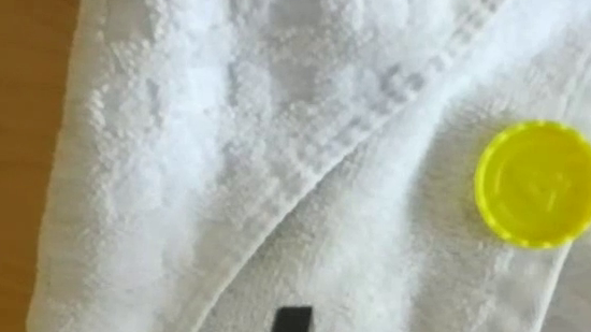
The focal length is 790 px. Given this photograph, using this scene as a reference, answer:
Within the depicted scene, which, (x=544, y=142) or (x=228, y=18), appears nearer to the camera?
(x=228, y=18)

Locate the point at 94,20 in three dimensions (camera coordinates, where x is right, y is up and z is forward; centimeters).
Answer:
(-3.9, 2.8, 16.4)

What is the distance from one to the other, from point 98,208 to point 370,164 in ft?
0.20

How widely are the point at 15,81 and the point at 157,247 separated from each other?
6.7 cm

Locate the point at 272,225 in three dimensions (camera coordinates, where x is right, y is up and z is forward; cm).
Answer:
(-0.5, -1.3, 17.8)

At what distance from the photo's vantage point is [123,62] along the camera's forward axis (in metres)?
0.16

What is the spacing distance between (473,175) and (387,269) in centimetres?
3.1

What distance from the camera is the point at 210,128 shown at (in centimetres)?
17.0

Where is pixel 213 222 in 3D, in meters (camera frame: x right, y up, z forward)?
(-0.018, -0.013, 0.175)

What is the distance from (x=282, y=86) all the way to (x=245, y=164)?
19 millimetres

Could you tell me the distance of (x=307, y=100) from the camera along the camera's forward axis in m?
0.17

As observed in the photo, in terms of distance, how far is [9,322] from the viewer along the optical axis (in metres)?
0.21

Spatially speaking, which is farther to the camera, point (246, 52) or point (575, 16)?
point (575, 16)

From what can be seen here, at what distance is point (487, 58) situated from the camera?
188 millimetres

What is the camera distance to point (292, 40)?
16.4 centimetres

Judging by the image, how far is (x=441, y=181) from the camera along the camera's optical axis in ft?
0.63

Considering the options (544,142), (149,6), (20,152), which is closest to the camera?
(149,6)

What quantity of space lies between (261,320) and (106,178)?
0.05 meters

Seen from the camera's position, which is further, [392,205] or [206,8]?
[392,205]

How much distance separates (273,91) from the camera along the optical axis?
171 millimetres

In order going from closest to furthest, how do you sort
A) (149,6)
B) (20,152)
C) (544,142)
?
(149,6) < (544,142) < (20,152)

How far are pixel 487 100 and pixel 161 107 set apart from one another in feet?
0.26

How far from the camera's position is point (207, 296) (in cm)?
17.7
